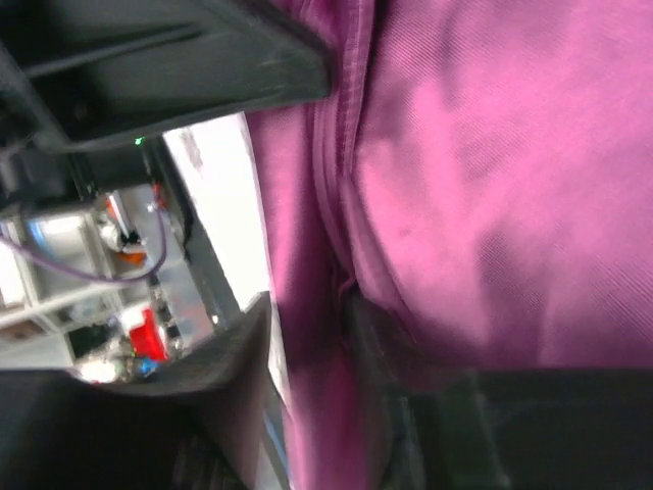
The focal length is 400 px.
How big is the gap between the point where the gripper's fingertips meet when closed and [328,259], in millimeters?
18

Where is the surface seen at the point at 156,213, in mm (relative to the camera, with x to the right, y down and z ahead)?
(-224, -43, 518)

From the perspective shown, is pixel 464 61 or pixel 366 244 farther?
pixel 366 244

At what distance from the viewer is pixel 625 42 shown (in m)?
0.06

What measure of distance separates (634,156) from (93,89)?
13.7 centimetres

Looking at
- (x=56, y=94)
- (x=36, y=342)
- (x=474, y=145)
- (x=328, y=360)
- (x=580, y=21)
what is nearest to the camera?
(x=580, y=21)

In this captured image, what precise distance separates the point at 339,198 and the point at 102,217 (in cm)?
225.4

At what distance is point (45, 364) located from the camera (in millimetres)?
2150

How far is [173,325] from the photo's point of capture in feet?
2.71

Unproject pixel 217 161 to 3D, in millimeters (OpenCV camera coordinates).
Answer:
(-70, -54, 252)

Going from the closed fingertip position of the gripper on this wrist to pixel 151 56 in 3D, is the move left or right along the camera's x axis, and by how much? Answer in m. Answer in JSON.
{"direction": "left", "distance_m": 0.044}

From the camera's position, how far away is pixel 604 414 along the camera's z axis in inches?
1.24

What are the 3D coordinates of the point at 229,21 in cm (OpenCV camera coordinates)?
(-2.6, -5.9, 10.3)

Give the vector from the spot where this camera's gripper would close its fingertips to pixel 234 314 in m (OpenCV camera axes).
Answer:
(-0.077, 0.039, 0.200)

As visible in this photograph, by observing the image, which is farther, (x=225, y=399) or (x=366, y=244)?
(x=366, y=244)

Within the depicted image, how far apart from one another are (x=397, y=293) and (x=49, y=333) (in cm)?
259.1

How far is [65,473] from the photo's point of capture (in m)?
0.03

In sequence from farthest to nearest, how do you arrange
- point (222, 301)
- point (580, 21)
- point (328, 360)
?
point (222, 301) > point (328, 360) > point (580, 21)

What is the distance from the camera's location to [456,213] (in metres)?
0.10

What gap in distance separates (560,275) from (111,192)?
0.42 m

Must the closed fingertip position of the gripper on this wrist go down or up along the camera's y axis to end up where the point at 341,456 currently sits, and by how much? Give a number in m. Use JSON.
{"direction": "down", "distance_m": 0.058}

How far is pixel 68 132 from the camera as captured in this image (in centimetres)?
11.8

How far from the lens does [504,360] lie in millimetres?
98

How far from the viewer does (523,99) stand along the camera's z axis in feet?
0.25

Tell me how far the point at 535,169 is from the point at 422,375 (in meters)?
0.04

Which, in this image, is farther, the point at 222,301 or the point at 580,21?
the point at 222,301

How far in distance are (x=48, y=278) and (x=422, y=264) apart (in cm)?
238.9
